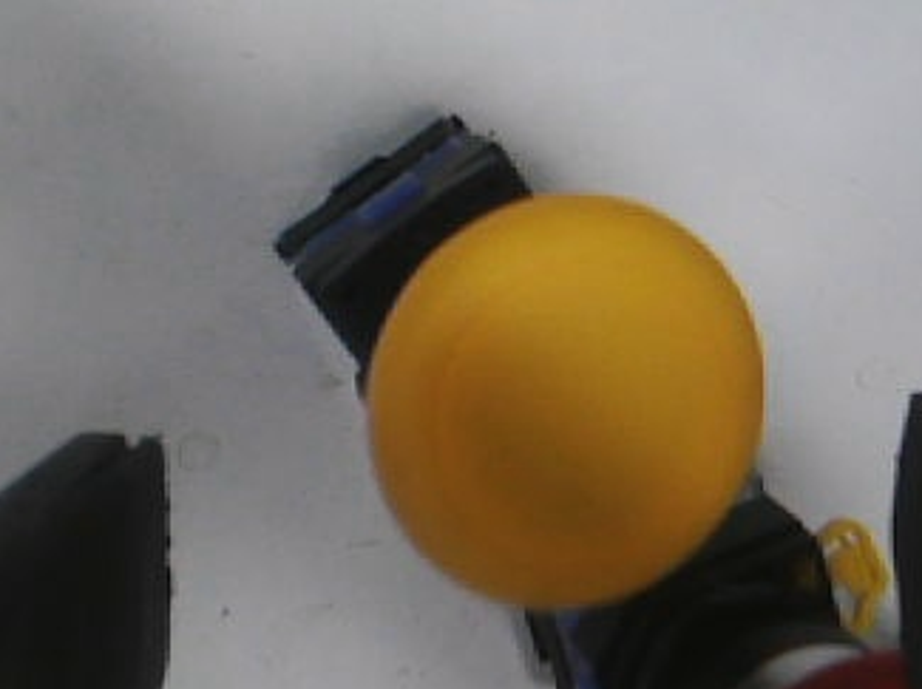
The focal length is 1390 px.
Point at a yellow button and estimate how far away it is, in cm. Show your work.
Location: (568, 389)
Edge pixels: (472, 586), (657, 216)
Size in pixels = sqrt((657 - 472)**2 + (586 - 216)**2) = 414 px
True size ~ 3.9 cm
Distance = focal length * true size / size in pixels = 1390 * 3.9 / 414 = 13.1 cm
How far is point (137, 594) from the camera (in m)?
0.112
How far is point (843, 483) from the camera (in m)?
0.225
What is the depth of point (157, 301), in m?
0.191
